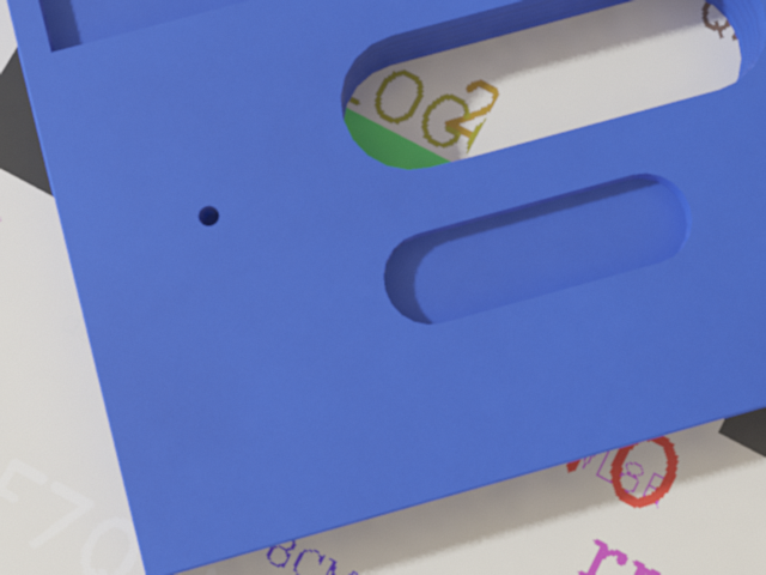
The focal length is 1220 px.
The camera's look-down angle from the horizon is 81 deg.
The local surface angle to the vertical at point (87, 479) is 90 deg.
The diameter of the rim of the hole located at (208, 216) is 4 millimetres.
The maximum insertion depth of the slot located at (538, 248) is 4 millimetres.
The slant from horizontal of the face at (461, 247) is 0 deg.
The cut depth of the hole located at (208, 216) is 8 millimetres.
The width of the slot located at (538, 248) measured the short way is 18 millimetres.
